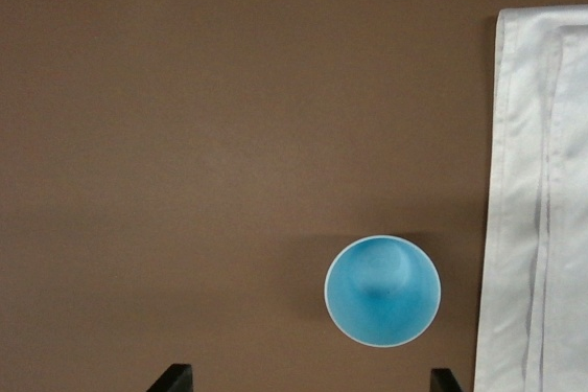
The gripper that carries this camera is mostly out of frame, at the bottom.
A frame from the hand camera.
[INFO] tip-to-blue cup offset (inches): right 1.9, then up 0.1, then forward 7.5
